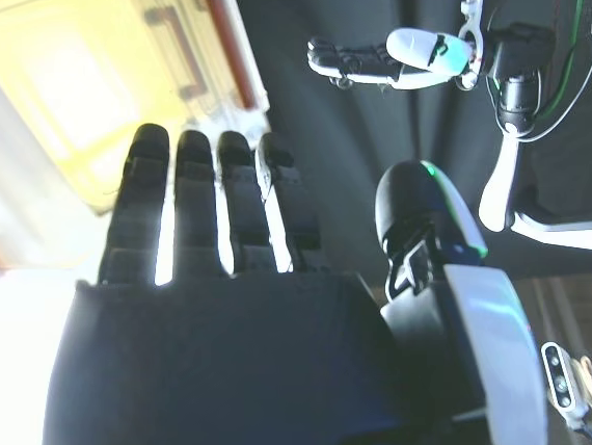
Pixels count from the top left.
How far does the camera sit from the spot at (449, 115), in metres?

0.766 metres

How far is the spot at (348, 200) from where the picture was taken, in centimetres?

90.7 centimetres

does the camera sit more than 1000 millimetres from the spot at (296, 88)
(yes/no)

no

